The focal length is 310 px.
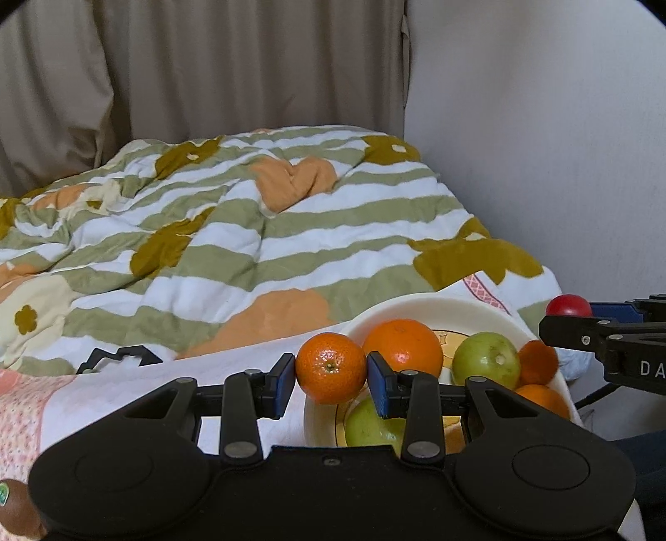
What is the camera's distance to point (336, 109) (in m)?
1.167

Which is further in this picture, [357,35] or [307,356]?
[357,35]

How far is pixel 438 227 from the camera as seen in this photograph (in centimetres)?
63.6

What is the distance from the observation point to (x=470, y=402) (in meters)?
0.090

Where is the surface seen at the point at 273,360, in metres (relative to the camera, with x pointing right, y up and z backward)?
(-0.049, -0.059, -0.253)

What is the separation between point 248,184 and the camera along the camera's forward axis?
2.113ft

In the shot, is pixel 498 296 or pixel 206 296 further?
pixel 206 296

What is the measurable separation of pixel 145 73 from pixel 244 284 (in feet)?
3.128

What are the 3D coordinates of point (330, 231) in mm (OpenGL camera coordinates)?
(-3, 122, -639)

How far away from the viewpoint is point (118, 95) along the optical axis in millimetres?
755

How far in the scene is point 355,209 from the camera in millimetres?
682

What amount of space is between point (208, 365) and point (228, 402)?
18.8cm

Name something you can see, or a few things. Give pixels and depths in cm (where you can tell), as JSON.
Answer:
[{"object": "cream fruit bowl", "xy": [421, 303], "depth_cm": 24.0}, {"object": "small orange mandarin", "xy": [330, 368], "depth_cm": 13.6}, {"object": "brown kiwi", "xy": [15, 509]}, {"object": "red fruit", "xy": [568, 306], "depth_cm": 14.3}]

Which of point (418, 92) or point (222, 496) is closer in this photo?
point (222, 496)

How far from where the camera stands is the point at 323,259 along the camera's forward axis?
0.568 m

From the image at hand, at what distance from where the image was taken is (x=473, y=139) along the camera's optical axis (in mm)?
774

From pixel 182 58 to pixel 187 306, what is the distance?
3.224 feet

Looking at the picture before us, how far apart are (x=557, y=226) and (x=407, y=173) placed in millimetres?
411
